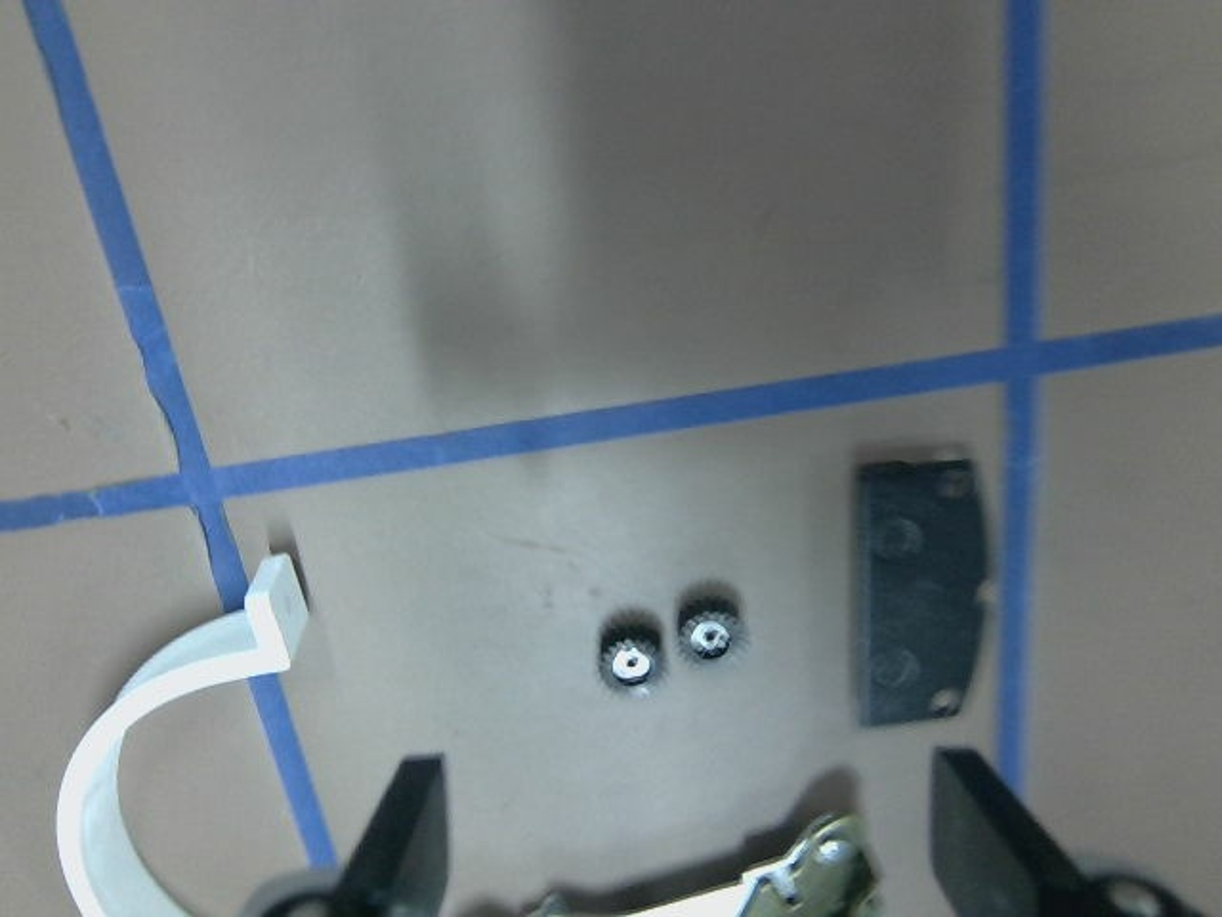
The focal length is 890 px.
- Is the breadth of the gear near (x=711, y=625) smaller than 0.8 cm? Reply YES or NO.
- NO.
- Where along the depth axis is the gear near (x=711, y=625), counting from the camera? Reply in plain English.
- In camera coordinates, the gear near (x=711, y=625) has a depth of 27.9 cm.
